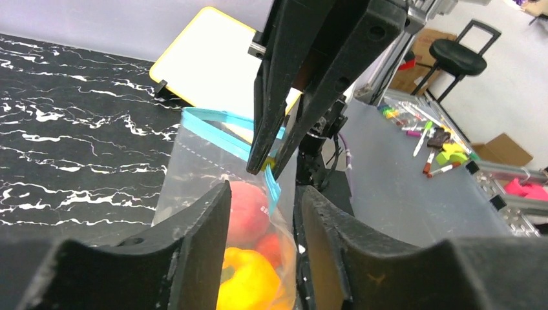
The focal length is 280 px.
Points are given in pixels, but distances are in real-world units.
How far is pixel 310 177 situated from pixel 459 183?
0.40 meters

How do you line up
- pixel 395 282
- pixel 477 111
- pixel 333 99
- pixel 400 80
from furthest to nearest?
pixel 400 80 → pixel 477 111 → pixel 333 99 → pixel 395 282

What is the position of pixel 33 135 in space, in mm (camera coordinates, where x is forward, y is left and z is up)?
(444, 380, 36)

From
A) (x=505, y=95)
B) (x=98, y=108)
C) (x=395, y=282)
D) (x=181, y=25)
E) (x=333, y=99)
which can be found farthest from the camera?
(x=505, y=95)

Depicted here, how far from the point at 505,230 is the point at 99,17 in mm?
1021

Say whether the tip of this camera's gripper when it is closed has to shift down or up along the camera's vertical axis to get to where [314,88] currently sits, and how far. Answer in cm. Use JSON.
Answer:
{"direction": "up", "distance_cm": 6.1}

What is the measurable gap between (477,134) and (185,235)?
286.8 cm

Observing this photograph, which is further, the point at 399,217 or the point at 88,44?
the point at 88,44

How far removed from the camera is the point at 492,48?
224.6 cm

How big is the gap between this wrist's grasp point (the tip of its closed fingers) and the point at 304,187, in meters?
0.38

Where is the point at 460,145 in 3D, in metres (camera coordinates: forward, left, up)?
(0.753, -0.522, 0.033)

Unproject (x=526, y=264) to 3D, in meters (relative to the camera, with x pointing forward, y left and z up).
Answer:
(0.032, -0.030, -0.012)

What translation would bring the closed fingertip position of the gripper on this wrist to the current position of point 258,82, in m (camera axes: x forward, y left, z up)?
(0.064, 0.006, 0.076)

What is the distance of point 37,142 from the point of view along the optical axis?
43.8 cm

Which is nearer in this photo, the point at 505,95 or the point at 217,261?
the point at 217,261

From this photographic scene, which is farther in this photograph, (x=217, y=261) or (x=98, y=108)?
(x=98, y=108)

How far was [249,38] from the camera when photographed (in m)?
0.59

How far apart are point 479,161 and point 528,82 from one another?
1949 mm

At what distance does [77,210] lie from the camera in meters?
0.38

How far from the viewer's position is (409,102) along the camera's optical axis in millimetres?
870

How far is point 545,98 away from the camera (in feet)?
6.31

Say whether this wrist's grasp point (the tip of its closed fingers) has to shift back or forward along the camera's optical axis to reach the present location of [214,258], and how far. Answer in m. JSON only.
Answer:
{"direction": "back", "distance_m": 0.033}

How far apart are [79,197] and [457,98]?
294.7 cm

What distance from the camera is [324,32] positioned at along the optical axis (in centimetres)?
16.5

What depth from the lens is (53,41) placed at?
2.075 ft

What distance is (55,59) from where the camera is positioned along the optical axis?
1.902 feet

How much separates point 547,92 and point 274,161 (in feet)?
8.61
